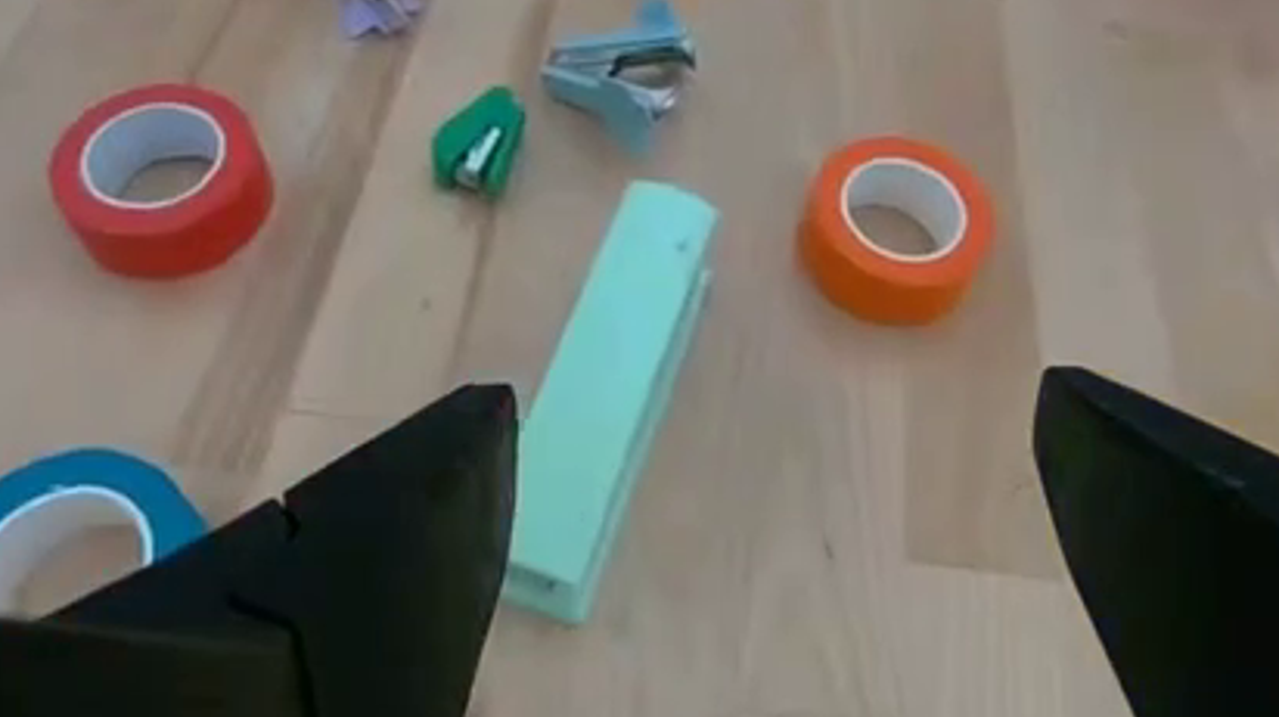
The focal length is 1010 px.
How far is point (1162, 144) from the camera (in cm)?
39.9
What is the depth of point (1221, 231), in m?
0.375
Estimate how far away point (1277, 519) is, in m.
0.069
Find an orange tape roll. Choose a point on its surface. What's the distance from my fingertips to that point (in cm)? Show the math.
Where the fingertips would meet: pixel (776, 409), depth ≈ 10.9 cm
Orange tape roll: pixel (892, 172), depth ≈ 34.8 cm
Forward = object depth − fingertip depth = 34.8 − 10.9 = 23.9 cm
Right of the fingertips ≈ 6.3 cm
Down from the fingertips ≈ -4.1 cm
Distance = √(forward² + right² + down²) = √(23.9² + 6.3² + (-4.1)²) = 25.1 cm
